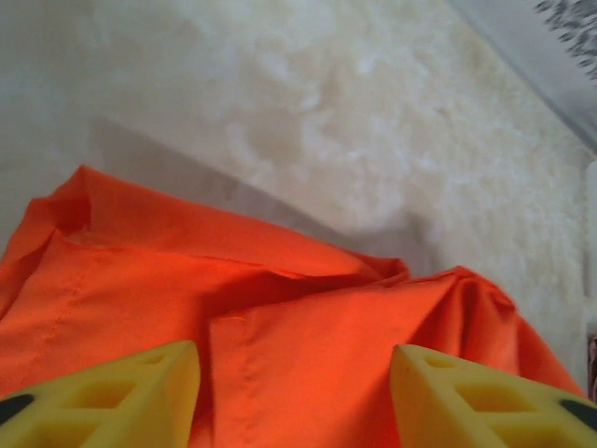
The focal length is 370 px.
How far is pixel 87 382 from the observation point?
0.231 feet

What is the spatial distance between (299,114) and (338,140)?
0.106 ft

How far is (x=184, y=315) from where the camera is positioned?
6.31 inches

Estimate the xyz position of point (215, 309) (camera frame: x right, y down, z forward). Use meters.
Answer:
(-0.036, 0.038, 0.169)

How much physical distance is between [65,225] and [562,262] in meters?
0.512

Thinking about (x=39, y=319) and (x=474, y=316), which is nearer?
(x=39, y=319)

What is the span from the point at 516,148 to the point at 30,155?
1.397ft

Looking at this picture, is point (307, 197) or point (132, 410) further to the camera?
point (307, 197)

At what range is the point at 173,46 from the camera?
177mm

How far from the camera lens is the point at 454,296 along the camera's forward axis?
0.719ft

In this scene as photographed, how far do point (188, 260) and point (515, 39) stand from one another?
0.437m

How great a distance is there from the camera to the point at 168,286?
0.157 meters

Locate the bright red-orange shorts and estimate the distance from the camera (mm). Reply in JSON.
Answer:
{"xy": [308, 317], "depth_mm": 176}

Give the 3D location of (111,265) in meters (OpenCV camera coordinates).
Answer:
(-0.070, 0.015, 0.142)

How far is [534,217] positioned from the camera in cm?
40.1

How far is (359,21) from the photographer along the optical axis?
0.851 ft

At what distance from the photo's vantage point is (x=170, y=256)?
0.511 ft

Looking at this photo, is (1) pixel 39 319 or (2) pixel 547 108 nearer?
(1) pixel 39 319
